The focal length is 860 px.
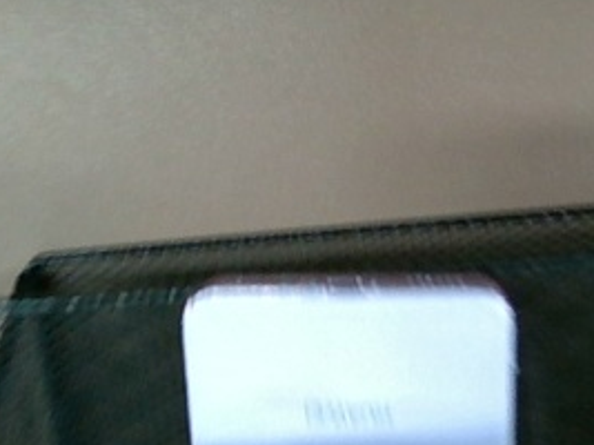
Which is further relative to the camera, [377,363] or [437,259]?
[437,259]

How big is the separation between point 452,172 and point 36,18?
0.447 feet

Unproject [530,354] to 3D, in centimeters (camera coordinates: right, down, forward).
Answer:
(7.5, 4.3, 27.0)

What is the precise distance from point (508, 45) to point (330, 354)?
122 millimetres

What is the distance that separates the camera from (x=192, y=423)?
0.201 m

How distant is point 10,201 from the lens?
285mm

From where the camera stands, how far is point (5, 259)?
28.8 cm

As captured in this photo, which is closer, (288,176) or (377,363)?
(377,363)

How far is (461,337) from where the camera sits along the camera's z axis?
0.188 meters

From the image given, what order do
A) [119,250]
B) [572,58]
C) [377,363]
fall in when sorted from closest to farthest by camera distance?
[377,363], [572,58], [119,250]

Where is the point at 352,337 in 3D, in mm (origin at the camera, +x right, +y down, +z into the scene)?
(13, 26, 191)

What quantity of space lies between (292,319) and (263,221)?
0.285ft

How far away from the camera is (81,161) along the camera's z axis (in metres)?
0.281

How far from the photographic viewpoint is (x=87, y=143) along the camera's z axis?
0.917ft

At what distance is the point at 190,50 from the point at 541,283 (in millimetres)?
131

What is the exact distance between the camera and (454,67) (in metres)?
0.262

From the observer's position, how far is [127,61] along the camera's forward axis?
27.5cm

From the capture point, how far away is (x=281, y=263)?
0.275m

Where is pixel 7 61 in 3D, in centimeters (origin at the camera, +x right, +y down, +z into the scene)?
(-8.8, -5.0, 27.9)

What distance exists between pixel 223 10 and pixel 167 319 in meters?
0.099

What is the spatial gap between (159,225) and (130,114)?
3.6 centimetres

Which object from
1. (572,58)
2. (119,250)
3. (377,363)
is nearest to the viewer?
(377,363)
